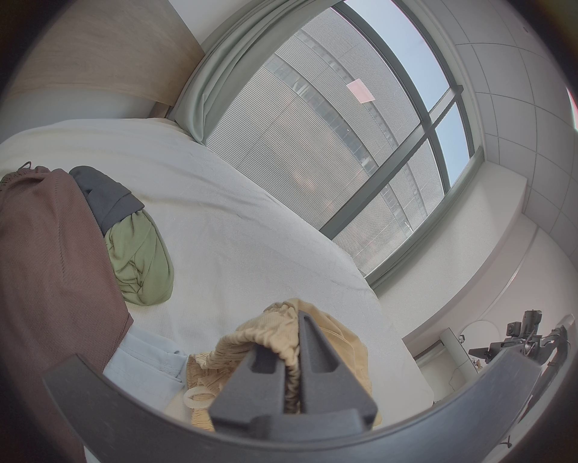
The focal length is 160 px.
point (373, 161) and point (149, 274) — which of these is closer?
point (149, 274)

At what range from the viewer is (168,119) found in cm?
69.4

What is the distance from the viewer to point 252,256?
41.0 centimetres

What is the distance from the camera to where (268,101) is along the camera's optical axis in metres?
0.868

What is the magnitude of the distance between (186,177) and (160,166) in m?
0.090

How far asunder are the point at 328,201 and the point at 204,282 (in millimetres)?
1322

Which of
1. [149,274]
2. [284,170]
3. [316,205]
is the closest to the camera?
[149,274]

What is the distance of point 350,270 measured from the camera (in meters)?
1.108

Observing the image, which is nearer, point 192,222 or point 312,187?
point 192,222

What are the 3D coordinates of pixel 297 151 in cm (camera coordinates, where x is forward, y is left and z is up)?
(111.0, -6.6, 60.9)

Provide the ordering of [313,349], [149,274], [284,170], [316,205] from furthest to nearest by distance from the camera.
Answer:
[316,205] → [284,170] → [149,274] → [313,349]

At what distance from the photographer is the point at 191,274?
239mm

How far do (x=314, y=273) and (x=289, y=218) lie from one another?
1.511 ft

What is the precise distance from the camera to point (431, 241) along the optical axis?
5.039 feet

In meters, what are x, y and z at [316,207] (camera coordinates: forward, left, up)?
(1.415, -0.257, 0.224)

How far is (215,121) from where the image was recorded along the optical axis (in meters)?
0.801

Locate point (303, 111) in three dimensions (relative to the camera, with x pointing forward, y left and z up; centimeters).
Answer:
(94.9, -10.6, 85.7)

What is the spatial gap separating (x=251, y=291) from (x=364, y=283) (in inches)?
44.26

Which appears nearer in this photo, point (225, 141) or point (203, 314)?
point (203, 314)

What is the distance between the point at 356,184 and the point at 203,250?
143.6cm

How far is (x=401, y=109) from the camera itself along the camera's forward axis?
102.5 centimetres

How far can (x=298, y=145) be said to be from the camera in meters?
1.084

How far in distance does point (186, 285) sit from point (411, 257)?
2274 mm
